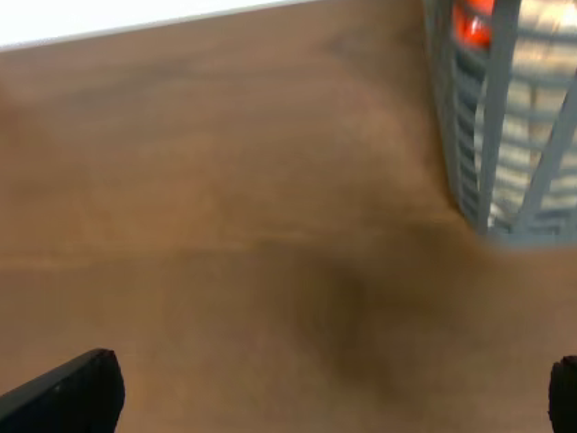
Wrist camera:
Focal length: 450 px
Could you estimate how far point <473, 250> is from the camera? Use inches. 13.7 in
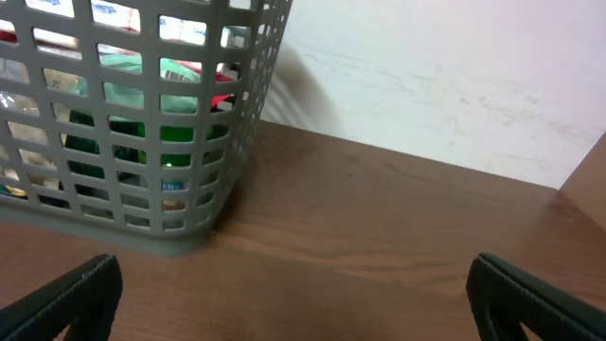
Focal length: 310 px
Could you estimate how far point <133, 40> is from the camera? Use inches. 6.6 in
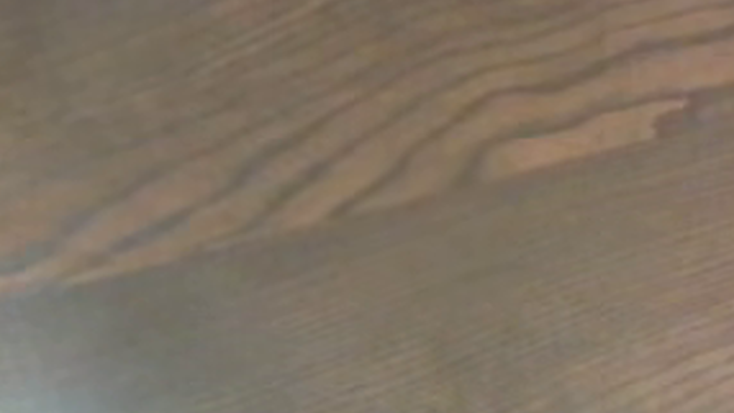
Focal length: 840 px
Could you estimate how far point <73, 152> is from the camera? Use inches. 16.1 in
